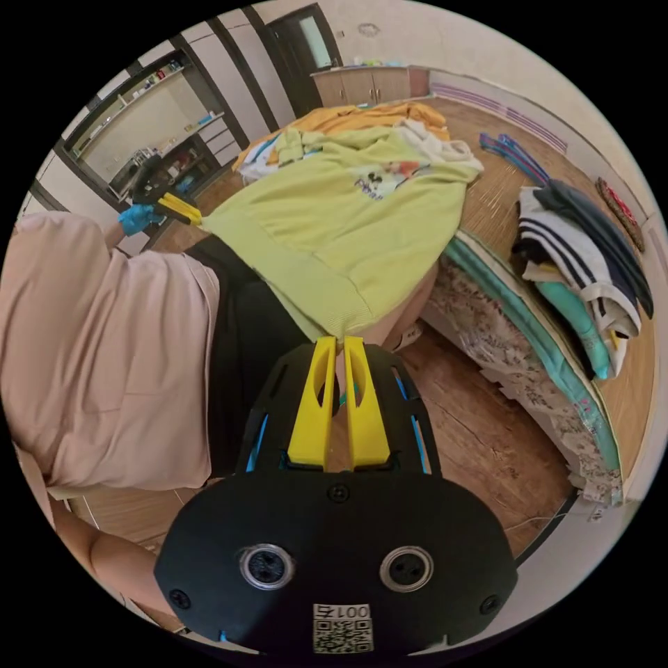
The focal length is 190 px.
[request] Judging by depth only, is pixel x=186, y=470 nearer to the viewer than pixel x=412, y=352?
[reply] yes
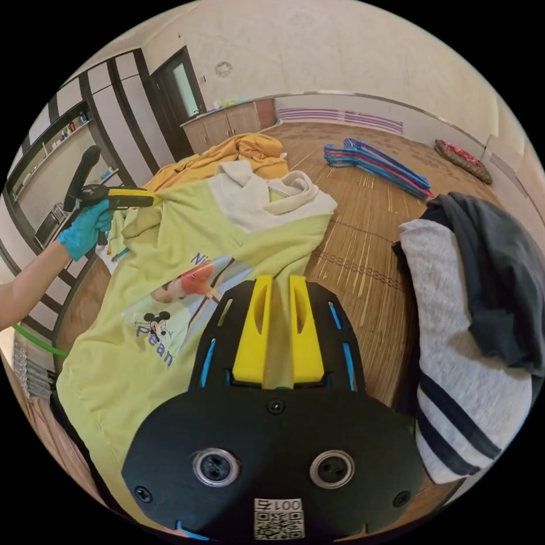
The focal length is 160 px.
[request] Judging by depth only, is pixel x=300, y=162 nearer to the viewer than pixel x=349, y=224?
[reply] no
